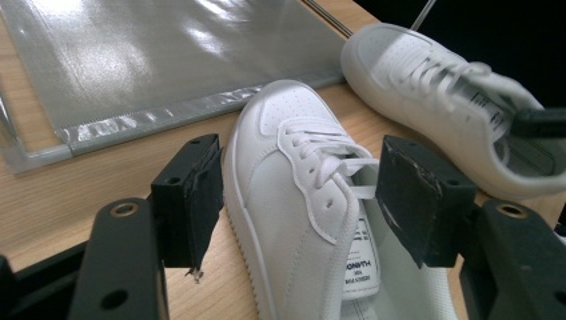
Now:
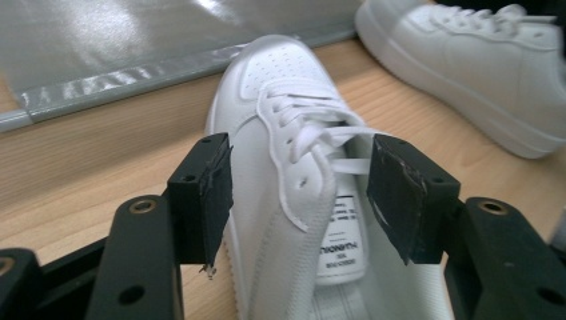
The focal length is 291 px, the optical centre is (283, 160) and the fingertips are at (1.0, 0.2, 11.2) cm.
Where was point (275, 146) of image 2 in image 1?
[298, 175]
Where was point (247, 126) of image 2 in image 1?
[269, 158]
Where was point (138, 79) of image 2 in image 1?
[164, 117]
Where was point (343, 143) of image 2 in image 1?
[354, 173]
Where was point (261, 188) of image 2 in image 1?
[289, 211]
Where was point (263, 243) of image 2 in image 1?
[295, 258]
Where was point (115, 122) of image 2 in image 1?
[144, 155]
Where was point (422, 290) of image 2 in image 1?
[432, 299]
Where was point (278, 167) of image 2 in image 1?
[304, 192]
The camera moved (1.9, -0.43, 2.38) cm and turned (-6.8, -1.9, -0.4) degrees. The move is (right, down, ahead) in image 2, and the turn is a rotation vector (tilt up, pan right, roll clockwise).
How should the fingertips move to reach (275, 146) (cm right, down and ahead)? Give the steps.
In image 1: (298, 175)
Lens distortion: small
Without the rotation = (298, 175) rotated by (6.8, 1.9, 0.4) degrees = (308, 141)
Disparity in x = 308 − 275 = 33 px
Pixels from centre = 308 − 283 = 25 px
Depth = (focal length × move right − pixels from centre × move ahead) ÷ disparity = (291 × 1.9 − 25 × 2.38) ÷ 33 = (552.9 − 59.5) ÷ 33 = 493.4 ÷ 33 = 15.0 cm
Right of the camera = (x − centre x) × depth ÷ focal length = (275 − 283) × 15.0 ÷ 291 = -0.4 cm
Down from the camera = (y − centre y) × depth ÷ focal length = (146 − 160) × 15.0 ÷ 291 = -0.7 cm
Offset = (right, down, depth) − fingertips = (-0.4, -0.7, 15.0) − (1.0, 0.2, 11.2) = (-1.4, -0.9, 3.8) cm
Between the fingers? no
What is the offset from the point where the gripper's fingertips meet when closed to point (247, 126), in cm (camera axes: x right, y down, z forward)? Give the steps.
In image 1: (269, 158)
Lens distortion: small
Without the rotation = (269, 158) rotated by (6.8, 1.9, 0.4) degrees = (279, 123)
Disparity in x = 279 − 247 = 32 px
Pixels from centre = 279 − 283 = -4 px
Depth = (focal length × move right − pixels from centre × move ahead) ÷ disparity = (291 × 1.9 − (-4) × 2.38) ÷ 32 = (552.9 − (-9.52)) ÷ 32 = 562.42 ÷ 32 = 17.6 cm
Right of the camera = (x − centre x) × depth ÷ focal length = (247 − 283) × 17.6 ÷ 291 = -2.2 cm
Down from the camera = (y − centre y) × depth ÷ focal length = (126 − 160) × 17.6 ÷ 291 = -2.1 cm
Offset = (right, down, depth) − fingertips = (-2.2, -2.1, 17.6) − (1.0, 0.2, 11.2) = (-3.2, -2.3, 6.4) cm
Between the fingers? no
